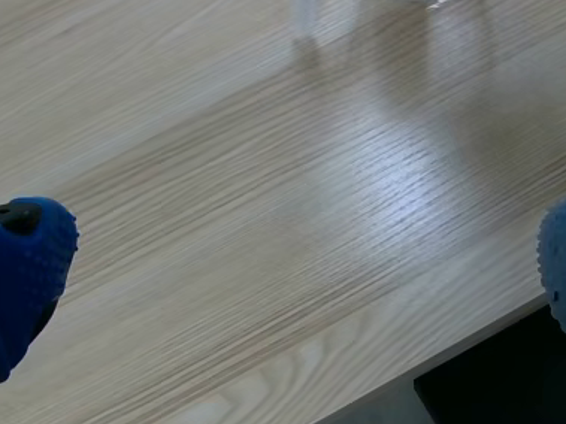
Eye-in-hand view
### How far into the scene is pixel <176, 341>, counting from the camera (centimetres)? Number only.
30.3

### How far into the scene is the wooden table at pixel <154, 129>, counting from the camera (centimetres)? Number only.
37.4

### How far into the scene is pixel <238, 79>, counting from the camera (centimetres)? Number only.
37.9

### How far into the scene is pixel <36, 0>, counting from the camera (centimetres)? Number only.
46.4

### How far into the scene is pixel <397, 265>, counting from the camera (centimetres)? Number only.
30.0

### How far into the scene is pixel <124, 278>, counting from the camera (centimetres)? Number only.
32.6

